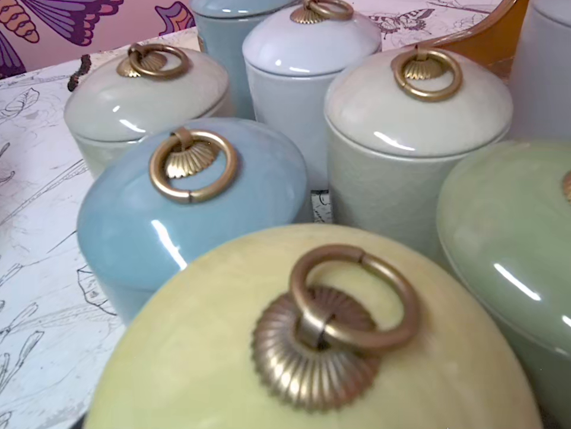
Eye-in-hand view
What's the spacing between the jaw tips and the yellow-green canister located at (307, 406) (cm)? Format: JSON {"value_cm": 4.7}
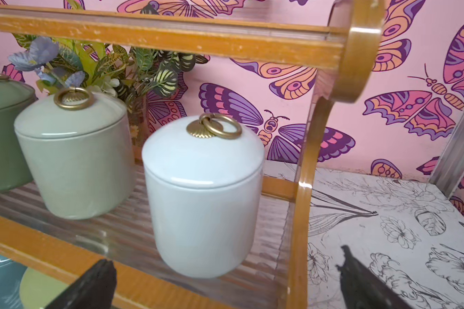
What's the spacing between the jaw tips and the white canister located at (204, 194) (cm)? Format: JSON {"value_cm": 3.7}
